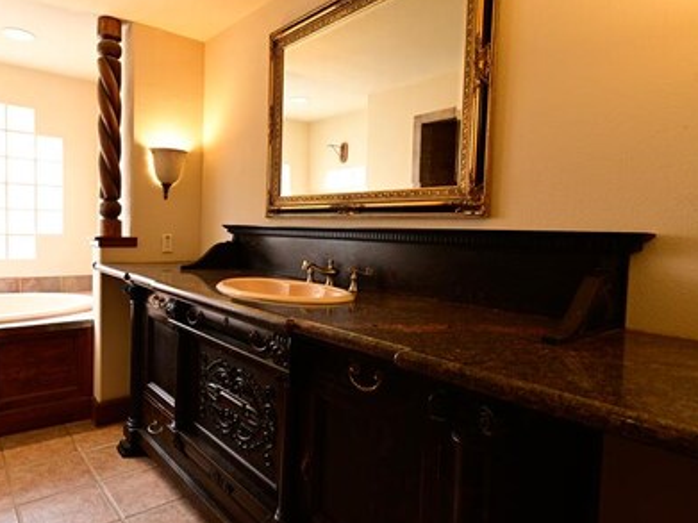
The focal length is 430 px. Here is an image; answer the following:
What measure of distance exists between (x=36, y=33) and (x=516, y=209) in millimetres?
2848

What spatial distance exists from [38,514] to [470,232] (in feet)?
6.25

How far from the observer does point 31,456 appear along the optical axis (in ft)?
6.12

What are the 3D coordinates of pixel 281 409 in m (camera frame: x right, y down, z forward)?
(-0.20, 0.42, 1.21)

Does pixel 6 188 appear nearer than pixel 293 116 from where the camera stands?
No

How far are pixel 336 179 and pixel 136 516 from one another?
1579 mm

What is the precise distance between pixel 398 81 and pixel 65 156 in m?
2.96

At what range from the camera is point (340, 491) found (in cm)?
113

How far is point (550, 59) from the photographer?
1299 mm

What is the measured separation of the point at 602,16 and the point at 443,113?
444 mm

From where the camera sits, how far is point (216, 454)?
148 centimetres

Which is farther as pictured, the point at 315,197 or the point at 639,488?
the point at 315,197

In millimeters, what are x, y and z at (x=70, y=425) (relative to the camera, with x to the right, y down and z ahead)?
(-1585, 938, 2193)

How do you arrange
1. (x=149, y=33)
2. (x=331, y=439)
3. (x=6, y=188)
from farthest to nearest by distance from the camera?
(x=6, y=188) > (x=149, y=33) > (x=331, y=439)

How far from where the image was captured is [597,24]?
1231mm

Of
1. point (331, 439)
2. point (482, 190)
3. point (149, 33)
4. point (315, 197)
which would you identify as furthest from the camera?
point (149, 33)

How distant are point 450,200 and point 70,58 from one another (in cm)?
291

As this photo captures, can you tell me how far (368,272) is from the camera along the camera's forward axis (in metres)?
1.68

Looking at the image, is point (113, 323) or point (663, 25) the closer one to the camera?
point (663, 25)

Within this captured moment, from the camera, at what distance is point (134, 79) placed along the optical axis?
2.17 m

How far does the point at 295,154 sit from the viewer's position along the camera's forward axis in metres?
1.98

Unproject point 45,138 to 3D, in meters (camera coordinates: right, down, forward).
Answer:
(-2.47, -1.00, 3.02)

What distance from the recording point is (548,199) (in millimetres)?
1323
